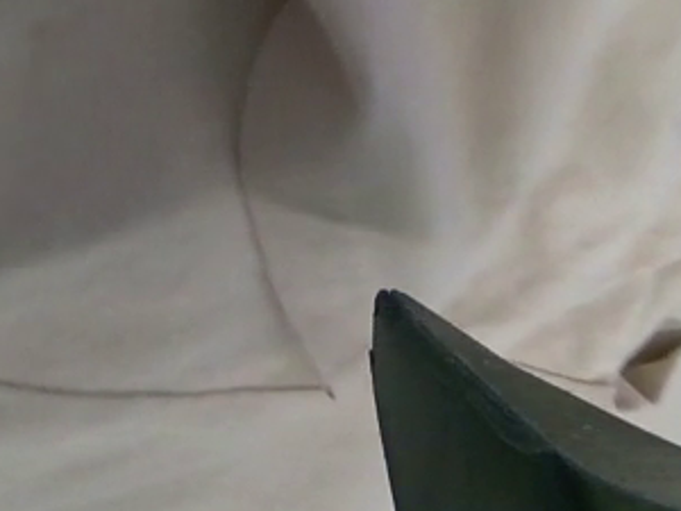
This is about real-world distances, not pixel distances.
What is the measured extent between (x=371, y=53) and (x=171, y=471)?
122mm

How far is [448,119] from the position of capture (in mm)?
167

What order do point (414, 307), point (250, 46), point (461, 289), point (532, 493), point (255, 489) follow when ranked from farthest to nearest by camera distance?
point (255, 489) > point (461, 289) > point (250, 46) > point (414, 307) > point (532, 493)

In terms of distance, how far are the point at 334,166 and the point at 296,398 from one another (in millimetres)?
78

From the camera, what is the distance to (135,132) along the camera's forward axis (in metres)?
0.157

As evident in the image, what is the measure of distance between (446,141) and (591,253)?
0.065 meters

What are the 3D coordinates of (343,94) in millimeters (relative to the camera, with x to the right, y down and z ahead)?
(0, -29, 160)

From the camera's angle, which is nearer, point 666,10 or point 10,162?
point 10,162

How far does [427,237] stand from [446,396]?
0.253 feet

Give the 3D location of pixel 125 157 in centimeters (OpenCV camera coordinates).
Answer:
(-3.9, -1.8, 15.9)

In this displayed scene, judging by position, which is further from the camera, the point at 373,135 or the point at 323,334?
the point at 323,334

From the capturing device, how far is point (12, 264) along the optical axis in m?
0.161

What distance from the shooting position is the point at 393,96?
15.8 cm

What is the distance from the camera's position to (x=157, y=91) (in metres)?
0.154

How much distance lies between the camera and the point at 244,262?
0.190 metres

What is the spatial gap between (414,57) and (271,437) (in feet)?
0.380

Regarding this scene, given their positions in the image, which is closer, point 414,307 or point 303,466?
point 414,307

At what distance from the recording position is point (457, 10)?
15.6 cm

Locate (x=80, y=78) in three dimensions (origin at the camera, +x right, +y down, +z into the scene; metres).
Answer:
(-0.044, -0.030, 0.145)

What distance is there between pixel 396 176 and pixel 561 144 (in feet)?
0.121

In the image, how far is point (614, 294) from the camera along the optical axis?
24.6cm

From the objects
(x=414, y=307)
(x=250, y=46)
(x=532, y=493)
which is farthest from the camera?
(x=250, y=46)

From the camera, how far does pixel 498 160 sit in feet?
0.580
